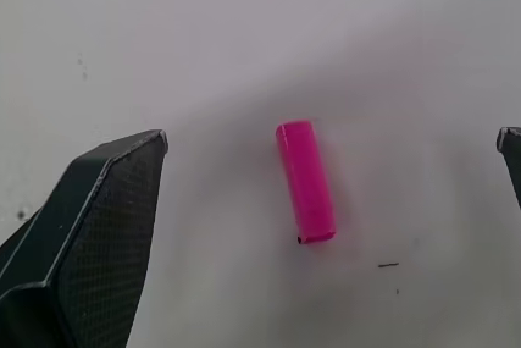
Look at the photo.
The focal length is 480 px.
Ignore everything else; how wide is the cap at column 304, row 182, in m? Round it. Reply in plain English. 0.01 meters or so.
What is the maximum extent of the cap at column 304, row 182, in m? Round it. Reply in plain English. Around 0.03 meters, longest side.
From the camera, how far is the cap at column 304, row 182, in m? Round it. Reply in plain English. That's 0.12 meters.
